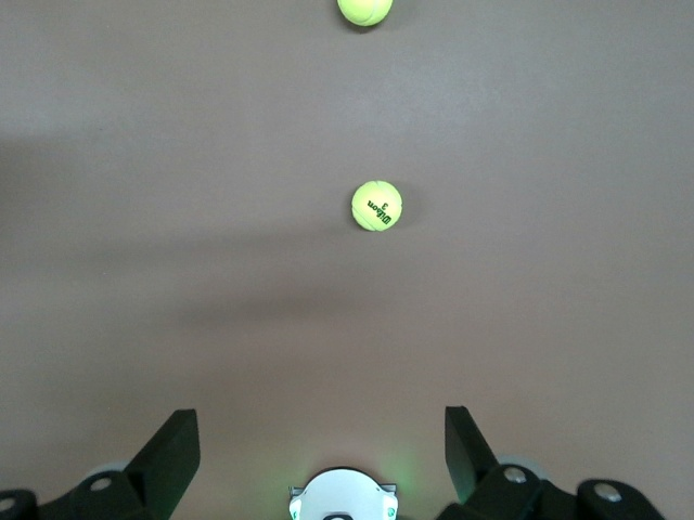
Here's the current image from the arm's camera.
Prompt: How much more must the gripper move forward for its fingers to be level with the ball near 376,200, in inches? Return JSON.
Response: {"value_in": 15.7}

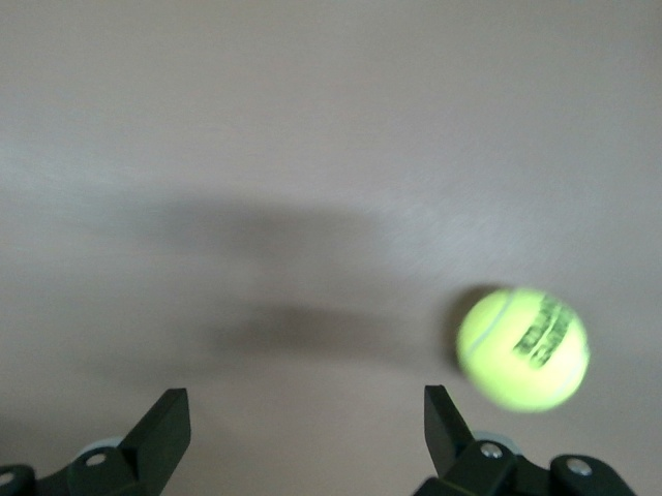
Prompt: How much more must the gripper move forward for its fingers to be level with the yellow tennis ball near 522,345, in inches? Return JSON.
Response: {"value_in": 1.9}

